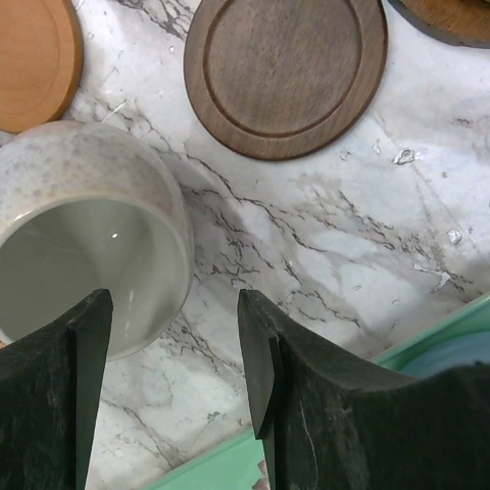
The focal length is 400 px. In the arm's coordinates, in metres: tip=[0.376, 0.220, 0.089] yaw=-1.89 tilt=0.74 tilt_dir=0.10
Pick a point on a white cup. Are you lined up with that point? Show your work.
White cup: at (74, 211)
Where the gripper would land if it went straight down: (184, 288)
Offset right in the image: about -0.055 m
Offset up in the image: about 0.027 m
Image right, in the arm's axes = (cos(yaw), sin(yaw)) = (cos(-1.89), sin(-1.89)) = (-0.314, -0.949)
Image up, in the arm's axes = (-sin(yaw), cos(yaw)) = (0.949, -0.314)
Move = offset right * image right + offset up * image up = -0.055 * (-0.314, -0.949) + 0.027 * (0.949, -0.314) = (0.043, 0.044) m
New position = tip + move = (0.376, 0.220) + (0.043, 0.044) = (0.419, 0.264) m
Length of the move = sqrt(0.043^2 + 0.044^2) = 0.062 m
Lined up (within 0.02 m)? 0.062 >= 0.02, so no
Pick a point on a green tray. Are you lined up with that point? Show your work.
Green tray: at (228, 469)
Where the gripper would land if it went straight down: (184, 288)
Offset right in the image: about 0.003 m
Offset up in the image: about -0.137 m
Image right, in the arm's axes = (cos(yaw), sin(yaw)) = (cos(-1.89), sin(-1.89)) = (-0.314, -0.949)
Image up, in the arm's axes = (-sin(yaw), cos(yaw)) = (0.949, -0.314)
Move = offset right * image right + offset up * image up = 0.003 * (-0.314, -0.949) + (-0.137) * (0.949, -0.314) = (-0.131, 0.040) m
New position = tip + move = (0.376, 0.220) + (-0.131, 0.040) = (0.245, 0.260) m
Length of the move = sqrt((-0.131)^2 + 0.040^2) = 0.137 m
Lined up (within 0.02 m)? 0.137 >= 0.02, so no
